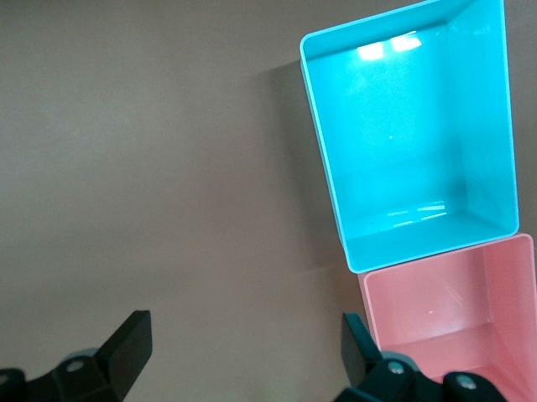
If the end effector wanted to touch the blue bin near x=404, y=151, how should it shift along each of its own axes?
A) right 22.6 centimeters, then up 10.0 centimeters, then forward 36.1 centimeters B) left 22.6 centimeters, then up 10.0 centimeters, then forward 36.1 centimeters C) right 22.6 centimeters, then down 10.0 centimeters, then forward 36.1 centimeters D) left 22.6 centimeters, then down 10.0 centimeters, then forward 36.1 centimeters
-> A
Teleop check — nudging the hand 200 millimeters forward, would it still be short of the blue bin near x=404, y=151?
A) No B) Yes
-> B
